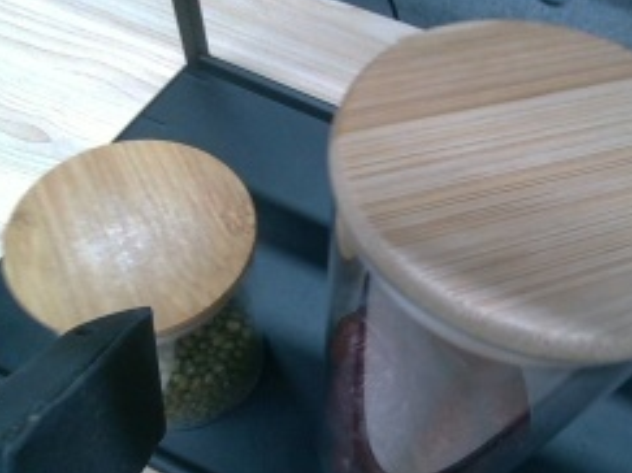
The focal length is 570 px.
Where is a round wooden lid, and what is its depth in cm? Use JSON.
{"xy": [128, 227], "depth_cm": 16.0}
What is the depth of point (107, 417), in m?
0.071
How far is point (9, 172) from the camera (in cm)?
29.1
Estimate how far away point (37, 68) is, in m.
0.331
